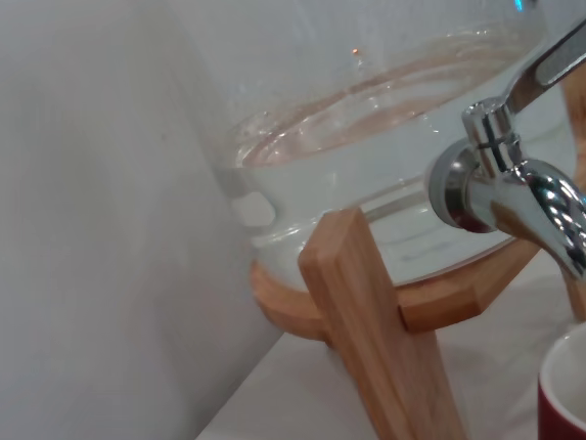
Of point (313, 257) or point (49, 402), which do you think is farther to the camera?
point (49, 402)

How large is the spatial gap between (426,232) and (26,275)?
7.81 inches

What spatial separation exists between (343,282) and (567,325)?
0.197m

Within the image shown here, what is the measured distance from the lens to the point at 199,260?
0.397m

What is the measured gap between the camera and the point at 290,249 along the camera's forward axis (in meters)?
0.250

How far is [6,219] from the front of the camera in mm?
301

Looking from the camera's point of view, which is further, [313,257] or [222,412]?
[222,412]

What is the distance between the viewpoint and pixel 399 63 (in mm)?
274

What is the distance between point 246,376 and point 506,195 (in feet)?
0.891

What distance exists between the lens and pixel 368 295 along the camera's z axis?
202 mm

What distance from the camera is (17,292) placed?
303 millimetres

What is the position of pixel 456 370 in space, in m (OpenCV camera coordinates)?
(0.088, 0.081, 0.336)

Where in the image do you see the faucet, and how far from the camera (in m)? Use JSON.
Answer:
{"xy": [523, 189], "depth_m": 0.184}

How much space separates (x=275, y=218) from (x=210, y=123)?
186mm

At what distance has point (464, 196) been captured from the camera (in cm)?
20.5

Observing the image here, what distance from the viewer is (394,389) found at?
0.206m

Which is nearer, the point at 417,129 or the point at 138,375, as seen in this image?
the point at 417,129

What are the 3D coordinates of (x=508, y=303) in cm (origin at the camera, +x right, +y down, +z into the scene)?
(12.8, 4.9, 37.2)
